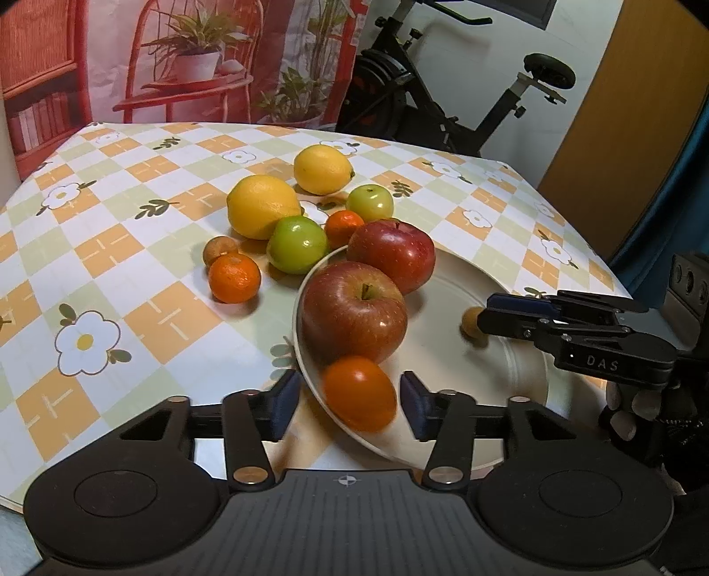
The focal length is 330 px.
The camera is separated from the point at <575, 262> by 0.41 m.
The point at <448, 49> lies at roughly 1.18 m from the camera.
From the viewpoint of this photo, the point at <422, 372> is 0.23 m away.
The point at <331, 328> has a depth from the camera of 0.18 m.
